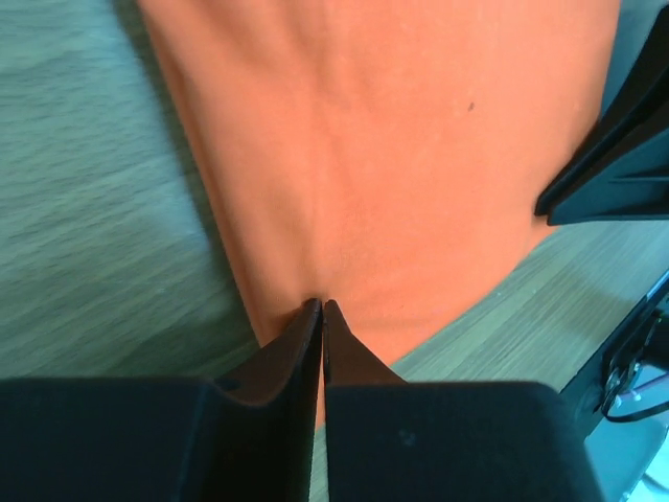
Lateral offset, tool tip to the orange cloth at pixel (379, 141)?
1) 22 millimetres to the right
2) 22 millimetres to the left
1) 22 millimetres to the right
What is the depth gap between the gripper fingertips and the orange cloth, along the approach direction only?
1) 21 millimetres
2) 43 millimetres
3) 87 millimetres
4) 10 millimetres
2) 43 millimetres
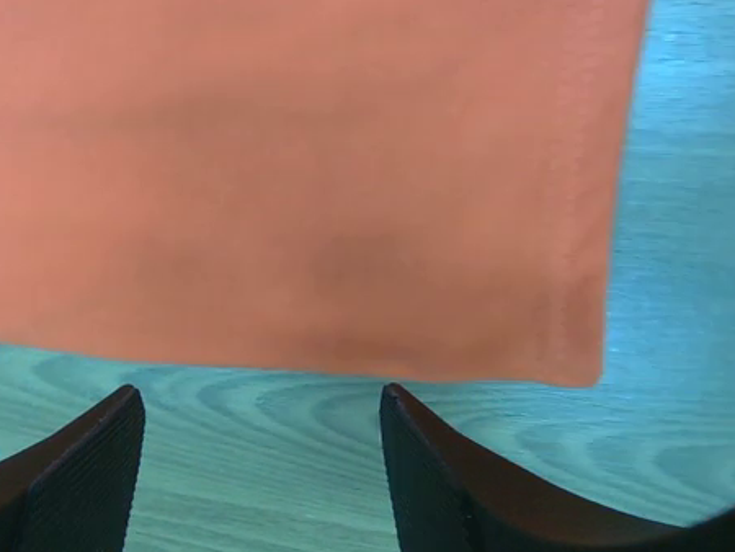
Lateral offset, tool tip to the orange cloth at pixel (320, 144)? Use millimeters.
18 millimetres to the right.
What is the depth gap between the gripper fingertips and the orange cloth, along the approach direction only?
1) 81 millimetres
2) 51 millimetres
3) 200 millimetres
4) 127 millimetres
1) 81 millimetres
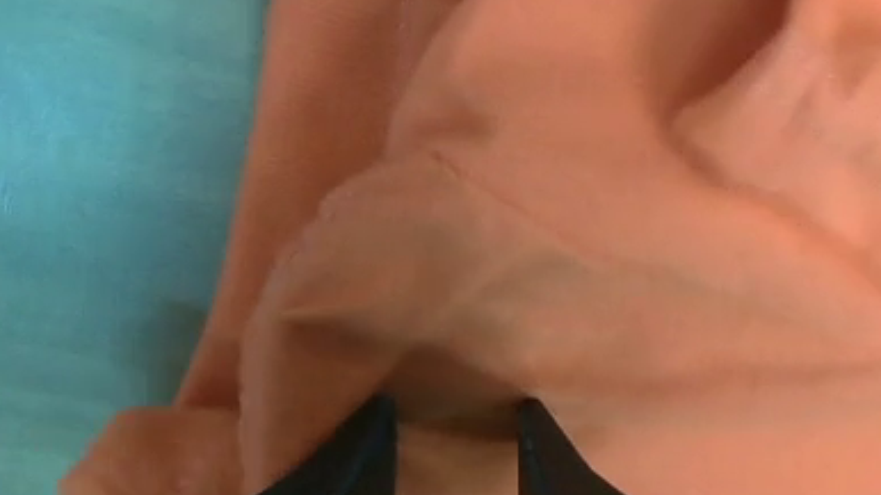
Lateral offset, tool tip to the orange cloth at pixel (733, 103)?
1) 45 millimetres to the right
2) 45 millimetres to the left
1) 45 millimetres to the right
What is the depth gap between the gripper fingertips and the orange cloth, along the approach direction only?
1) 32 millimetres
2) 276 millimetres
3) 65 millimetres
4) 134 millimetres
1) 32 millimetres
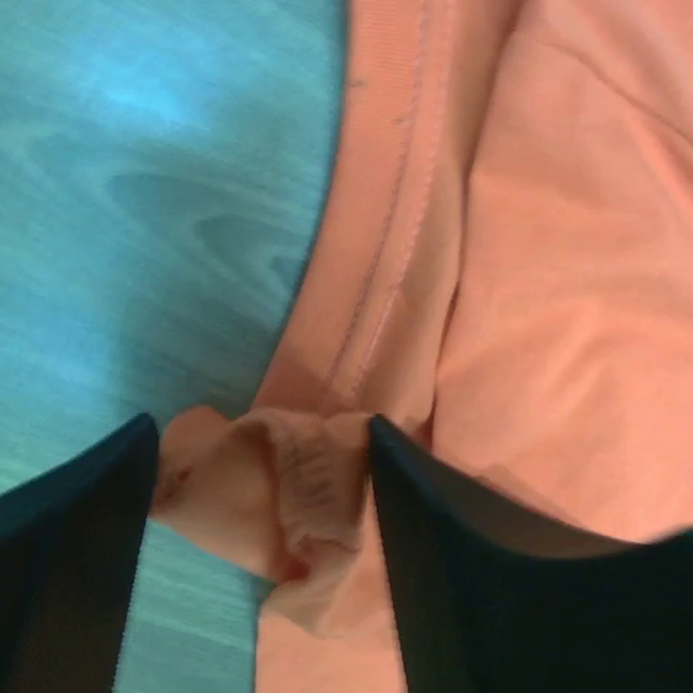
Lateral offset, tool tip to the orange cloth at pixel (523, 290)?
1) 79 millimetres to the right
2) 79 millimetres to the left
1) 79 millimetres to the right
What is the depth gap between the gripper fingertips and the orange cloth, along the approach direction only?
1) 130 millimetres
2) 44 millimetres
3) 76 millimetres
2) 44 millimetres
